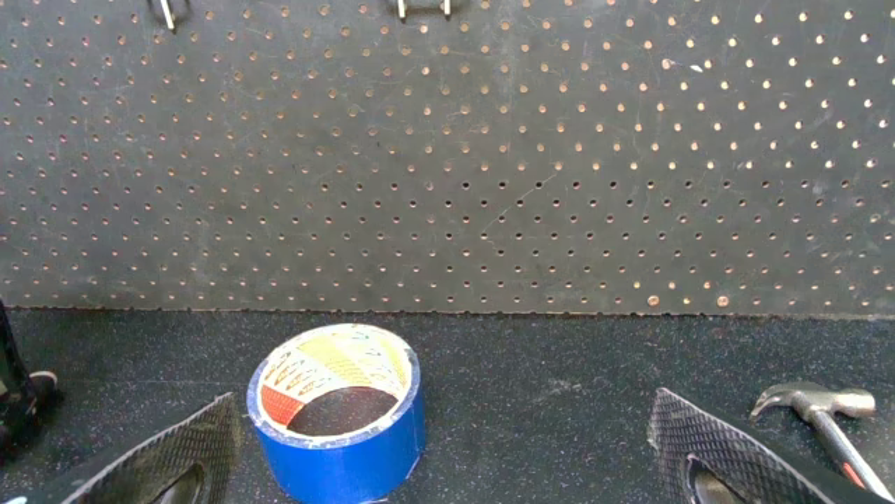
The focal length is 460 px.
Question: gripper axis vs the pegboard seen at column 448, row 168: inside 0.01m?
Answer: No

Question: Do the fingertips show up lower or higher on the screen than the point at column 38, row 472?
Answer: Higher

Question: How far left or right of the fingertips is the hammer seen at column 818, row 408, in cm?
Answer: 21.0cm to the right

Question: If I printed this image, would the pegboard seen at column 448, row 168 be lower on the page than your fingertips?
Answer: No

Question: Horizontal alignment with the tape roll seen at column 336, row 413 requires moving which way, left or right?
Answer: Left

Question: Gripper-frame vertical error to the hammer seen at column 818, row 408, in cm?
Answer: 12.5cm down

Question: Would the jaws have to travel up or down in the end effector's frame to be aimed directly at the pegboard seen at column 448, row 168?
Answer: Down

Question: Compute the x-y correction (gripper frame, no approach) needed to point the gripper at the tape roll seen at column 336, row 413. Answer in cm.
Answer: 7.1cm to the left; 14.9cm down

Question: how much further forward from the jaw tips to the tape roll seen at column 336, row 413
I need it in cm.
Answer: 13.1cm

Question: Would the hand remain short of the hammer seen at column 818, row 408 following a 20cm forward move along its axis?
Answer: No

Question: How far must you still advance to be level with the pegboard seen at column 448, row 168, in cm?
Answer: 24.3cm

